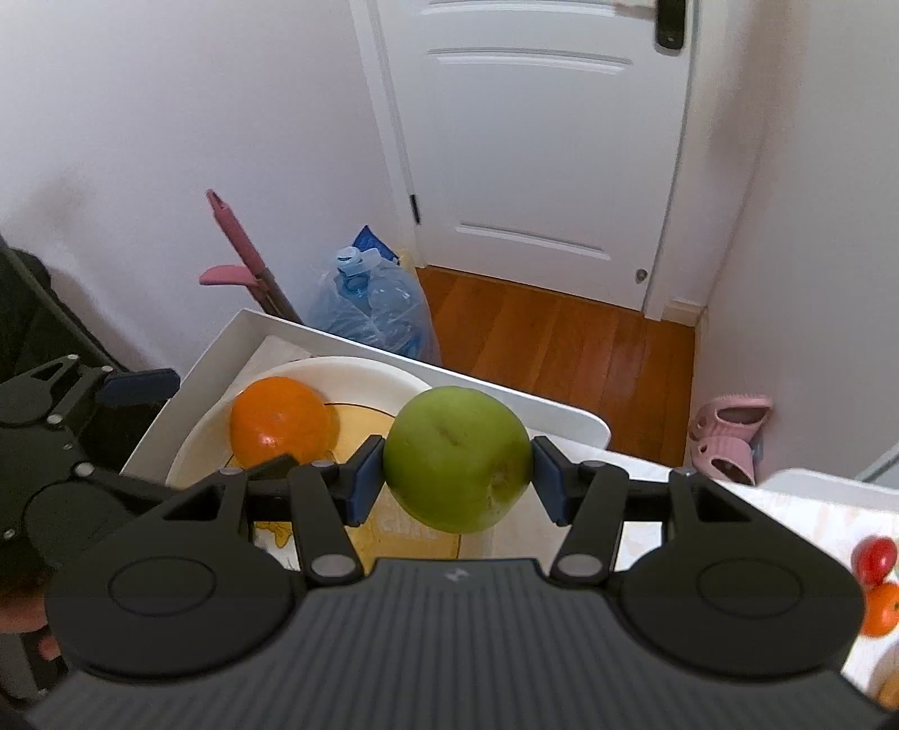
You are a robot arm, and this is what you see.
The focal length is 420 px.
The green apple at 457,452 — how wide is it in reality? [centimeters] 4.5
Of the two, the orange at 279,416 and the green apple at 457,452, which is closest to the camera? green apple
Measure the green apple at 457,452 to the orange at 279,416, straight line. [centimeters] 13.5
